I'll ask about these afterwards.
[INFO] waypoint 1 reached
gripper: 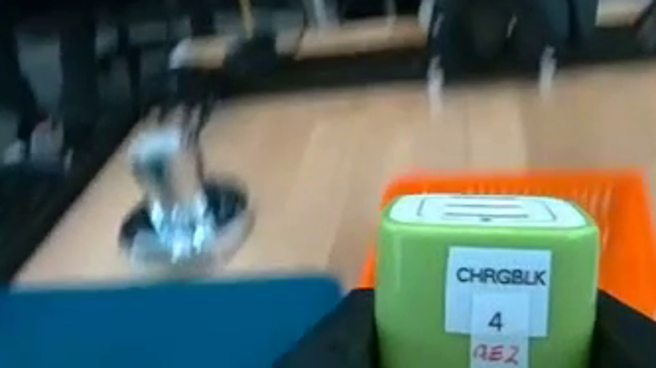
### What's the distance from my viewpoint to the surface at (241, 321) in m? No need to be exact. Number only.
0.35

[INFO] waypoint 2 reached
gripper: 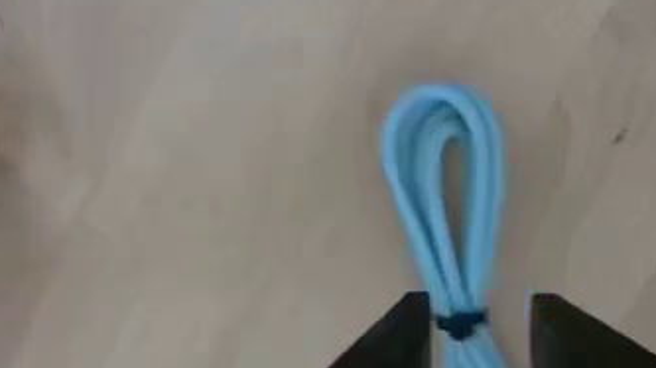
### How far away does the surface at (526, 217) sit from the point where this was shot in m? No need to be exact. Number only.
0.17

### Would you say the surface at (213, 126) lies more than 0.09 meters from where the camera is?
yes

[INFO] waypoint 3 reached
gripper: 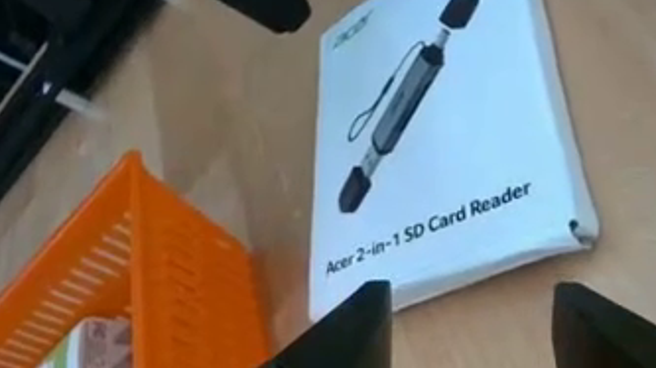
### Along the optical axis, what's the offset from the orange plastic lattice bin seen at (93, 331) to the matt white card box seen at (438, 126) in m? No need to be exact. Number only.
-0.07

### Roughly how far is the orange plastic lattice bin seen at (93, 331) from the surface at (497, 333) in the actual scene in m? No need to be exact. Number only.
0.16

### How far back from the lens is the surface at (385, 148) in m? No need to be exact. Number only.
0.19

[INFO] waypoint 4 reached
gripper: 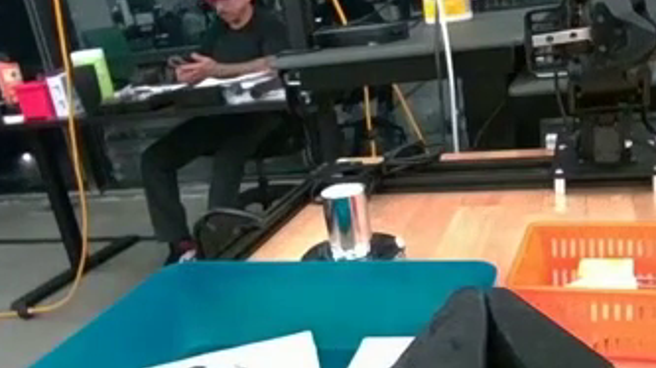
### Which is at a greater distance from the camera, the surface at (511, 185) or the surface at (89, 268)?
surface at (89, 268)

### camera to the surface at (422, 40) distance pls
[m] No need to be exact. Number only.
1.15

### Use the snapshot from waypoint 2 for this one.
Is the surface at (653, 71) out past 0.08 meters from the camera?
yes

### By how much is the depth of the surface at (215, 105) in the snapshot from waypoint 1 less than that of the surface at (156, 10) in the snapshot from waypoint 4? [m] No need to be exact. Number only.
2.88

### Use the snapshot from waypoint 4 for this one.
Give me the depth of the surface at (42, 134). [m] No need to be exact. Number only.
2.67

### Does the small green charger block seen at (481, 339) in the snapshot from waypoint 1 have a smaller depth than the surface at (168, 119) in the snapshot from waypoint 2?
yes

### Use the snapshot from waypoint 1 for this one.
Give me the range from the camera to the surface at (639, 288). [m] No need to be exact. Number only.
0.32

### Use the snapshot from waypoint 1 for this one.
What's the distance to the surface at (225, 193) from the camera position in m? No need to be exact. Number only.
0.50

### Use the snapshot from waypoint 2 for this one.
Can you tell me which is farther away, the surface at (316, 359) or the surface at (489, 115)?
surface at (316, 359)

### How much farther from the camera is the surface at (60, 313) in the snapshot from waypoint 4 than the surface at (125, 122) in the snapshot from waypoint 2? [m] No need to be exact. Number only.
2.47

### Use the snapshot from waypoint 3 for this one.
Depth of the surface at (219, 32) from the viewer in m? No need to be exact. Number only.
0.36

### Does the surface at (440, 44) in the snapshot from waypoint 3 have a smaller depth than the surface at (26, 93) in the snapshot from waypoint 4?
yes

